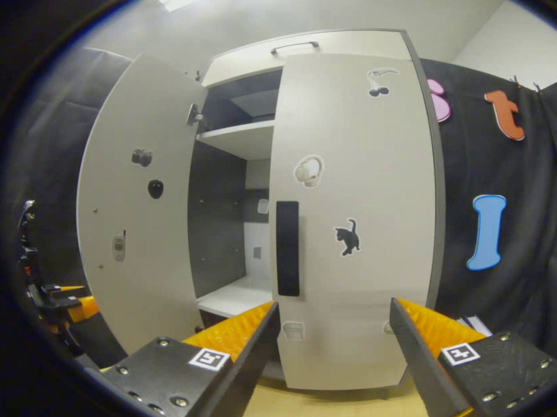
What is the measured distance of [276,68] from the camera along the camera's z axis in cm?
42.9

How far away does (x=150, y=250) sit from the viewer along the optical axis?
38.7 cm

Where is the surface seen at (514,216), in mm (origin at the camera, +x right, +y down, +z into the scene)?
(846, 25, 434)

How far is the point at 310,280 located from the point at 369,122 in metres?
0.33

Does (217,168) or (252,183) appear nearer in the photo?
(217,168)

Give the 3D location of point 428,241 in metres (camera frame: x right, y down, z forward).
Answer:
(0.243, 0.063, 0.289)

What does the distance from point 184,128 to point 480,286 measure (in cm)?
113.4

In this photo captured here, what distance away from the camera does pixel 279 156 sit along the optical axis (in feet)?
1.25

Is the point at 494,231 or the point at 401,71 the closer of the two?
the point at 401,71

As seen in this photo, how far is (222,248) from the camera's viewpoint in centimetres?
67.9

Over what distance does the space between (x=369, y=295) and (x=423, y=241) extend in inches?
5.63

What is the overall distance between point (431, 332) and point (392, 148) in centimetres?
32.8

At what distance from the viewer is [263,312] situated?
137 millimetres

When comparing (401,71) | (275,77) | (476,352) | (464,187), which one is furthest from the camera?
(464,187)

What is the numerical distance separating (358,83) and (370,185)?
0.23 meters

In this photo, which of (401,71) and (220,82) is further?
(220,82)

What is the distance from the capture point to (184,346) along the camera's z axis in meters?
0.08

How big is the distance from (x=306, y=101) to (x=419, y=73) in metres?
0.26

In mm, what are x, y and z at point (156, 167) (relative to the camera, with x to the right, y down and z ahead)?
(-263, -95, 401)

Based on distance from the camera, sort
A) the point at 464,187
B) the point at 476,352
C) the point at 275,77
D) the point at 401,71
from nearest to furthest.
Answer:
1. the point at 476,352
2. the point at 401,71
3. the point at 275,77
4. the point at 464,187

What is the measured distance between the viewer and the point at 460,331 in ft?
0.22

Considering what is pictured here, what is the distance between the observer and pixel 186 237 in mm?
500

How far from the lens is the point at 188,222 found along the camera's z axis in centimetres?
52.9
